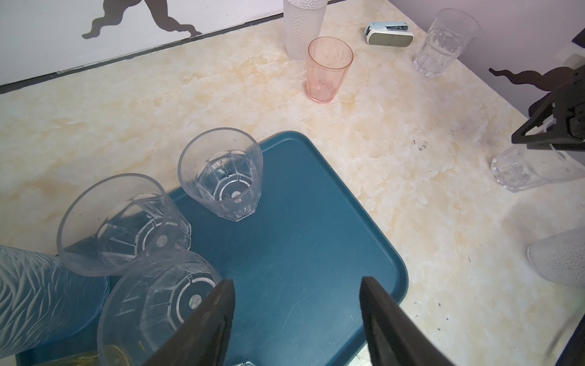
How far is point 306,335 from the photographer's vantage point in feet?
0.76

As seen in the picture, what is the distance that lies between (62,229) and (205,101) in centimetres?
24.8

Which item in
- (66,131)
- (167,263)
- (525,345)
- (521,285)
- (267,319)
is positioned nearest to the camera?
(167,263)

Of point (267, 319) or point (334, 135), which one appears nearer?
point (267, 319)

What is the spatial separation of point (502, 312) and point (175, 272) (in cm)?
40.6

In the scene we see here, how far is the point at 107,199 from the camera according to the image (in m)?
0.20

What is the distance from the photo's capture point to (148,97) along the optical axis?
0.35 metres

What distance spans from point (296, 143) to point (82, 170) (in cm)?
30.6

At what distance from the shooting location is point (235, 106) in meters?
0.36

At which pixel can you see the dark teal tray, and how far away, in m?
[300,237], 0.274 m

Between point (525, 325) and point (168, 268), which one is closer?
point (168, 268)

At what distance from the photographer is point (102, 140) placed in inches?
12.07

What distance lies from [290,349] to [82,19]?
0.56 m

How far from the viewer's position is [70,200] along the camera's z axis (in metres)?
0.27

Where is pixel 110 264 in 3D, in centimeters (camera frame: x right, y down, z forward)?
(-17.6, 8.1, 19.4)

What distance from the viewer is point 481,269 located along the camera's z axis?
28.6 centimetres

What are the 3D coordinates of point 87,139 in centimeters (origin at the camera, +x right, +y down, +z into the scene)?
(-31.1, -4.7, 30.5)

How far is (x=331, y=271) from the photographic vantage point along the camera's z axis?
0.26m
